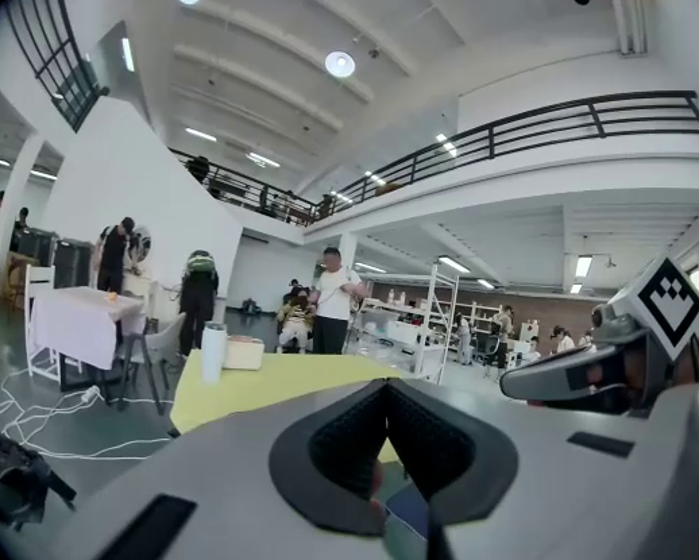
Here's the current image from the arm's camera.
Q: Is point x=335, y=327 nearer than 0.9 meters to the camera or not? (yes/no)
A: no
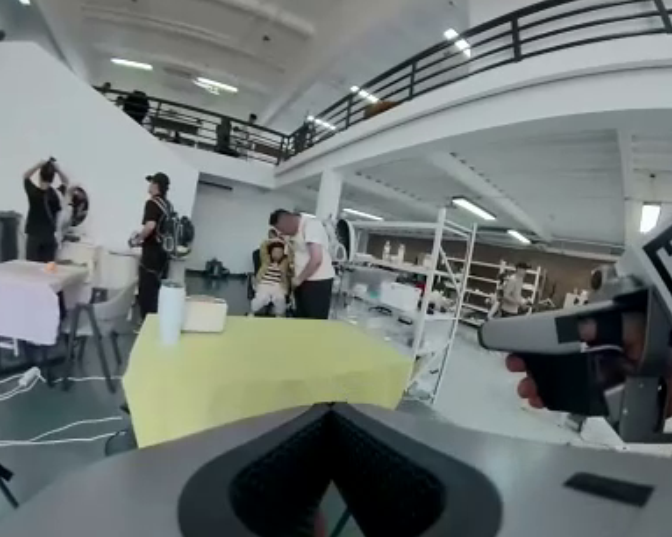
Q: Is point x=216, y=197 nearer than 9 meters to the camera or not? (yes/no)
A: yes
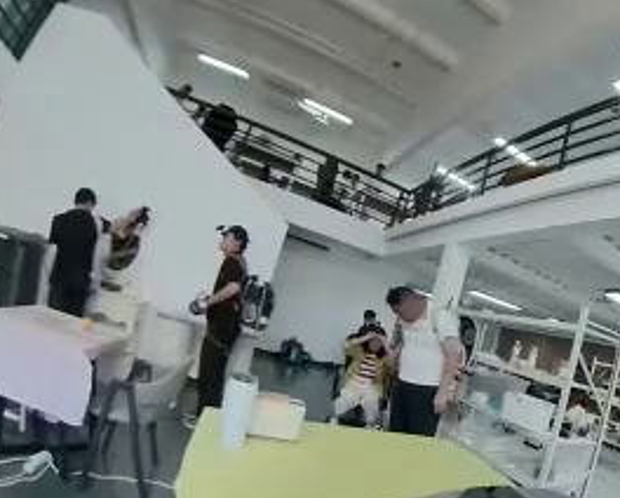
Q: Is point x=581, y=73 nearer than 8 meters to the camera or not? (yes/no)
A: yes
